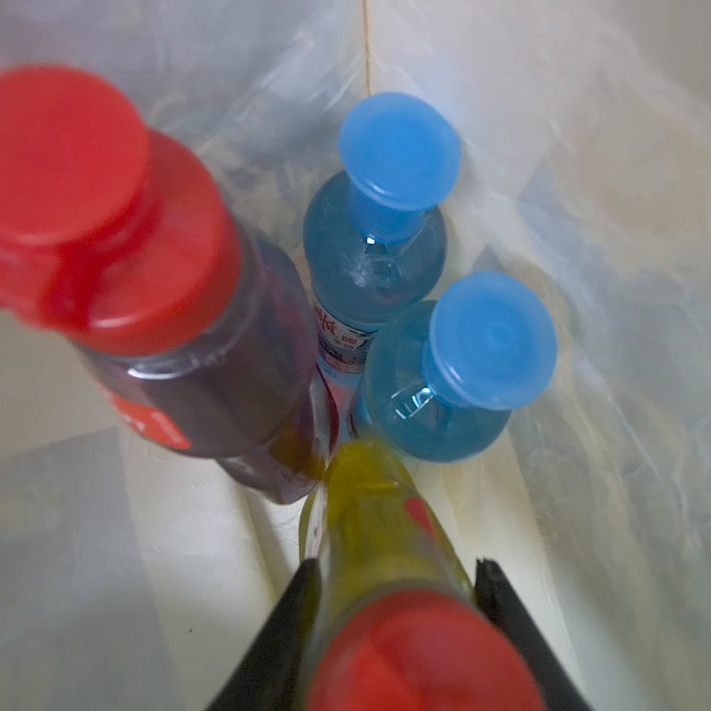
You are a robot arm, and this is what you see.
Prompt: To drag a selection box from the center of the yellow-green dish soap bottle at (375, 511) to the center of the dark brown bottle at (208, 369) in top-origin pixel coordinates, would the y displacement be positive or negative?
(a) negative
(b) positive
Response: (a)

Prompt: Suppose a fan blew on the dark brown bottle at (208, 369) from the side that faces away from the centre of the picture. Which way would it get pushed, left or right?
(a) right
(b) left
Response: (a)

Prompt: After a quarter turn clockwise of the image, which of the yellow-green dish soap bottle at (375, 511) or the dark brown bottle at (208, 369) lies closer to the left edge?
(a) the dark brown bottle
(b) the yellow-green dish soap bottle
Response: (b)

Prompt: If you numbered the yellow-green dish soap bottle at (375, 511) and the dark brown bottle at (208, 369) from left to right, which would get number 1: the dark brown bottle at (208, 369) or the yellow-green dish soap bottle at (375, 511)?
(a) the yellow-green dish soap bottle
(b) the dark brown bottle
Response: (b)

